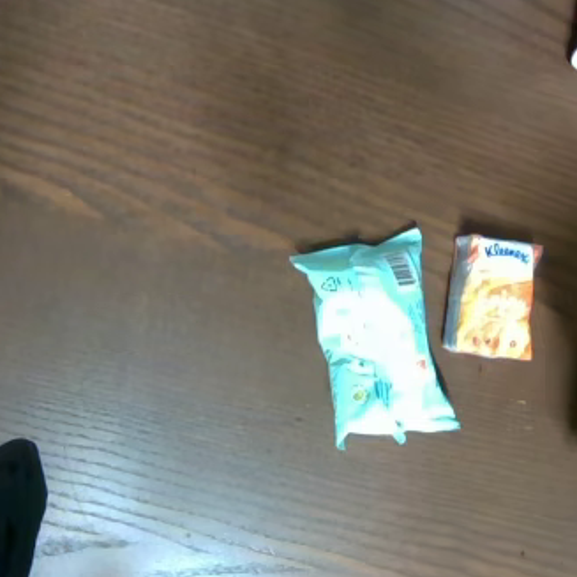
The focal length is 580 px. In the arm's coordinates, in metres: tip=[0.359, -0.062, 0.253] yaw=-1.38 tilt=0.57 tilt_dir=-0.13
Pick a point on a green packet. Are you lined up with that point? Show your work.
Green packet: at (366, 277)
Going straight down, the gripper lands at: (225, 361)
Offset right in the image ≈ 0.078 m
Offset up in the image ≈ 0.050 m
Image right, in the arm's axes = (cos(yaw), sin(yaw)) = (cos(-1.38), sin(-1.38)) = (0.190, -0.982)
Image up, in the arm's axes = (-sin(yaw), cos(yaw)) = (0.982, 0.190)
Move = offset right × image right + offset up × image up = 0.078 × (0.190, -0.982) + 0.050 × (0.982, 0.190) = (0.064, -0.067) m
Goal = tip + move = (0.359, -0.062) + (0.064, -0.067) = (0.423, -0.129) m
Length of the move = √(0.064² + (-0.067)²) = 0.093 m
Lined up (within 0.02 m)? 0.093 ≥ 0.02, so no
